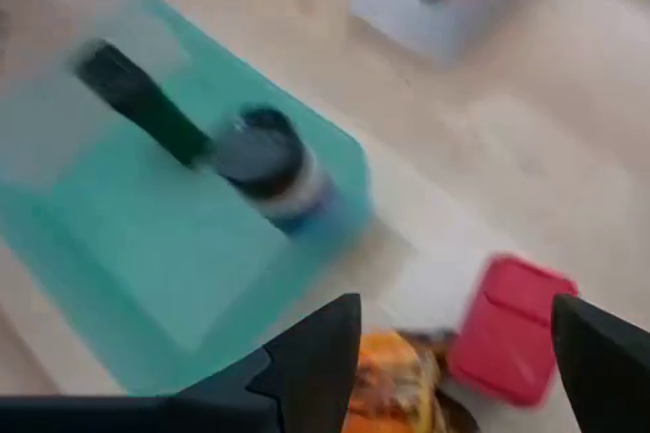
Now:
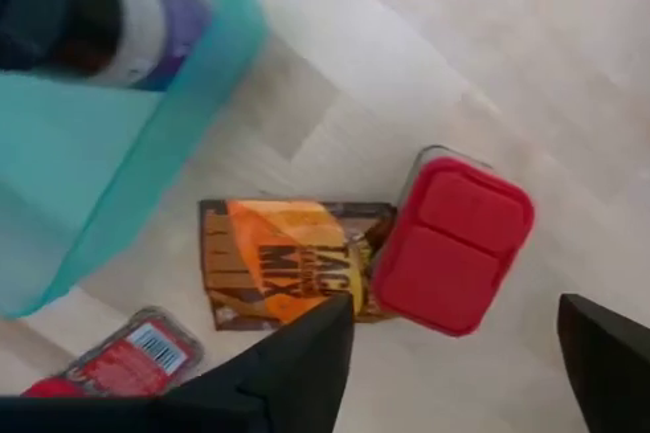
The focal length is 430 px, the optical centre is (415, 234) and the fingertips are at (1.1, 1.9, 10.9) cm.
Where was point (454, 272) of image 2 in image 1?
[519, 340]
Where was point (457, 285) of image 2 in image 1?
[522, 352]
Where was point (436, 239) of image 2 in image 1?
[501, 312]
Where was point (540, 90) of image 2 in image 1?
[574, 246]
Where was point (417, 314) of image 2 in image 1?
[489, 381]
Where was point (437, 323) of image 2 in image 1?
[507, 390]
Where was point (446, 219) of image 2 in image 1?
[508, 296]
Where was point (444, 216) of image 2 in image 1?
[507, 293]
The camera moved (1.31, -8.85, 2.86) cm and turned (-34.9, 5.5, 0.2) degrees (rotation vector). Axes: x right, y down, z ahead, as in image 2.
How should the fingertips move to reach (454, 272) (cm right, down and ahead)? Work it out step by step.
In image 1: (519, 340)
Lens distortion: small
Corrected for the turn = (519, 340) rotated by (34.9, -5.5, -0.2) degrees = (478, 68)
Disparity in y = 68 - 272 = -204 px
Pixels from centre = 68 - 234 = -166 px
Depth = (focal length * move down - pixels from centre * move ahead) / disparity = (430 * (-8.85) - (-166) * 2.86) / (-204) = (-3805.5 - (-474.76)) / (-204) = -3330.74 / (-204) = 16.3 cm
Right of the camera = (x - centre x) * depth / focal length = (454 - 415) * 16.3 / 430 = 1.5 cm
Down from the camera = (y - centre y) * depth / focal length = (272 - 234) * 16.3 / 430 = 1.4 cm
From the fingertips = (right, down, depth) - fingertips = (1.5, 1.4, 16.3) - (1.1, 1.9, 10.9) = (0.4, -0.5, 5.4) cm
Would closing now pinch that exact spot? no
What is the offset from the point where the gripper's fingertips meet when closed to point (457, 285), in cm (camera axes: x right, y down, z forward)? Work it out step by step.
In image 1: (522, 352)
Lens distortion: small
Corrected for the turn = (522, 352) rotated by (34.9, -5.5, -0.2) degrees = (480, 81)
Disparity in y = 81 - 285 = -204 px
Pixels from centre = 81 - 234 = -153 px
Depth = (focal length * move down - pixels from centre * move ahead) / disparity = (430 * (-8.85) - (-153) * 2.86) / (-204) = (-3805.5 - (-437.58)) / (-204) = -3367.92 / (-204) = 16.5 cm
Right of the camera = (x - centre x) * depth / focal length = (457 - 415) * 16.5 / 430 = 1.6 cm
Down from the camera = (y - centre y) * depth / focal length = (285 - 234) * 16.5 / 430 = 2.0 cm
From the fingertips = (right, down, depth) - fingertips = (1.6, 2.0, 16.5) - (1.1, 1.9, 10.9) = (0.5, 0.1, 5.6) cm
Would closing now pinch that exact spot? no
